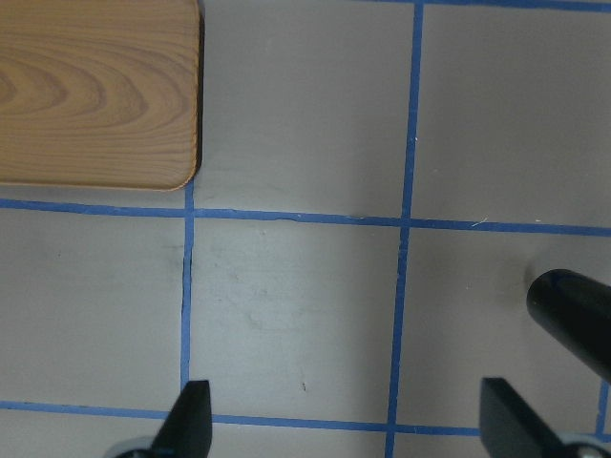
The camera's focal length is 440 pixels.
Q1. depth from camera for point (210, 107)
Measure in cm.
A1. It's 48.4 cm away.

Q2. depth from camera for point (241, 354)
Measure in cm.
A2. It's 50.7 cm away.

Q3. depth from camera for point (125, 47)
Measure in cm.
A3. It's 47.7 cm away.

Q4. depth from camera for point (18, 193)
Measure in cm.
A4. It's 49.6 cm away.

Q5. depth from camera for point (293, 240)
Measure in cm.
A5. It's 49.5 cm away.

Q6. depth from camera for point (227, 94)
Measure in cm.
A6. It's 48.2 cm away.

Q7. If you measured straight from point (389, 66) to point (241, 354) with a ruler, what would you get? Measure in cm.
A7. About 36.1 cm.

